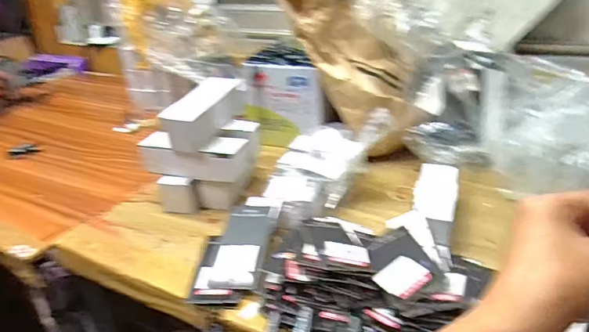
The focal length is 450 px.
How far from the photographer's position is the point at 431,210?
1.487 feet

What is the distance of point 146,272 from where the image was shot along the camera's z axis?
0.461 metres

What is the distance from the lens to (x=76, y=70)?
1.281 metres

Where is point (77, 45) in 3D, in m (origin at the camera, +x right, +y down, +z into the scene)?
(-0.651, -0.362, 1.340)

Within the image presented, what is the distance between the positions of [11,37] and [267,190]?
1.209 m

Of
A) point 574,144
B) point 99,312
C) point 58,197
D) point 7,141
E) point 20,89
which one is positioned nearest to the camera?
point 574,144

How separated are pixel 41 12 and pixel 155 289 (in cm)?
119.5

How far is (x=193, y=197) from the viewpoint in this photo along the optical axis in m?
0.552

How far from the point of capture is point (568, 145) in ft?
1.680

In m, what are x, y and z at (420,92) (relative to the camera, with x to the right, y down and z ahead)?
(0.183, -0.108, 0.651)

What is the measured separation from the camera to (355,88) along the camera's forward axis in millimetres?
593

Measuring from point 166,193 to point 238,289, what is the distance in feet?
0.608

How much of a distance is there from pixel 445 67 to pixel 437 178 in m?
0.209

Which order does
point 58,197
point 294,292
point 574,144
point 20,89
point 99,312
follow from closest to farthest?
1. point 294,292
2. point 574,144
3. point 99,312
4. point 58,197
5. point 20,89

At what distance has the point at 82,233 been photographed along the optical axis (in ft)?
1.717

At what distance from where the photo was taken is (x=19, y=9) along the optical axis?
1.348 meters

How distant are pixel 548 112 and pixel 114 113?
860mm

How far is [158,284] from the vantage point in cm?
44.3

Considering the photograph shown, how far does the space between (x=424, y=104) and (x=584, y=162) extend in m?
0.220

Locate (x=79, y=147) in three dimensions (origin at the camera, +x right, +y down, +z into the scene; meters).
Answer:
(-0.397, -0.034, 0.826)

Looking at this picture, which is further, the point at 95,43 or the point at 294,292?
the point at 95,43

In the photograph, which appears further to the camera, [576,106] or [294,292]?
[576,106]
